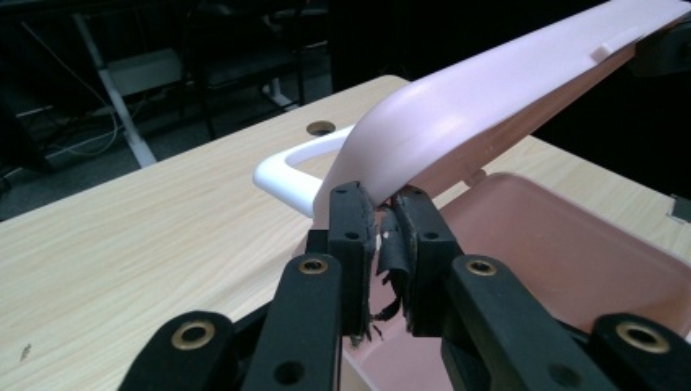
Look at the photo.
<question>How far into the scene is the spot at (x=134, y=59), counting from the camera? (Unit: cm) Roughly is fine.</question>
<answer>146 cm or so.</answer>
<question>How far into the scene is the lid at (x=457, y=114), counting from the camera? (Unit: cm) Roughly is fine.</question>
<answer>9 cm or so.</answer>
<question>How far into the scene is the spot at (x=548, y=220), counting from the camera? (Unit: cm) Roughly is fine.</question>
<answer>30 cm or so.</answer>
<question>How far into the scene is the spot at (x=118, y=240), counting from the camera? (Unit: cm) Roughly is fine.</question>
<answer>42 cm or so.</answer>
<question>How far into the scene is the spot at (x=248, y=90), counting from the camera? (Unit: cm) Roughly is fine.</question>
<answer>207 cm or so.</answer>
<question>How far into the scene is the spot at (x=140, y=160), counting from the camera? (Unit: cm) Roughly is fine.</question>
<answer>154 cm or so.</answer>
